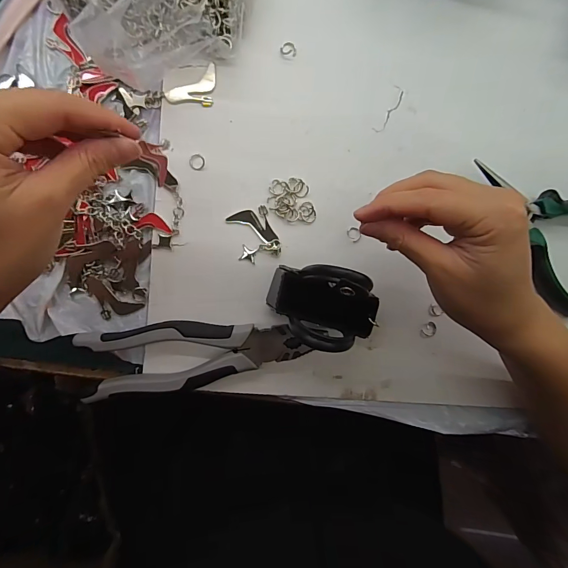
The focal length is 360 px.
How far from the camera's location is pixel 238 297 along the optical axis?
0.299m

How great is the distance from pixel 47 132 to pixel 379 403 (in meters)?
0.295

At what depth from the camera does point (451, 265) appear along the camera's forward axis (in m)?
0.206

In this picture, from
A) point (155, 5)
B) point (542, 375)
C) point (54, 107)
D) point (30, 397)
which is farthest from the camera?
point (30, 397)

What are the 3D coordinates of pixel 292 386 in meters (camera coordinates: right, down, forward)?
(0.007, 0.087, 0.304)

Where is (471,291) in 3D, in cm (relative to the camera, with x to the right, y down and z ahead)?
(11.0, 0.5, 20.8)

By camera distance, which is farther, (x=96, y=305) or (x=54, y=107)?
(x=96, y=305)

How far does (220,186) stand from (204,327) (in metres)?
0.116

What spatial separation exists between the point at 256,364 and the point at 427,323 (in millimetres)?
151

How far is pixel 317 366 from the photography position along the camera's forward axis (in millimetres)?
306

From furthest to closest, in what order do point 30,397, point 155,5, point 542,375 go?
point 30,397 → point 155,5 → point 542,375

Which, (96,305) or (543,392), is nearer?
(543,392)

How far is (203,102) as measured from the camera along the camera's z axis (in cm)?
29.0

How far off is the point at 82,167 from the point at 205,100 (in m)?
0.152

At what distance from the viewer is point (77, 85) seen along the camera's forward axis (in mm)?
283

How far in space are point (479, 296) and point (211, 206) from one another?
206 millimetres

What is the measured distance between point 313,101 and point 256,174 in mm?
77

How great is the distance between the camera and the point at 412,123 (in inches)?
11.80

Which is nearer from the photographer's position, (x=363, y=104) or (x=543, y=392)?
(x=543, y=392)

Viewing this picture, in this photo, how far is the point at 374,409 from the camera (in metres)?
0.306

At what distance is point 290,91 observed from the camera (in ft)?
0.965

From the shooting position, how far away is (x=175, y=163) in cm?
28.9

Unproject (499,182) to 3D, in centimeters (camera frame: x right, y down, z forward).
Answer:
(17.8, -8.4, 29.4)
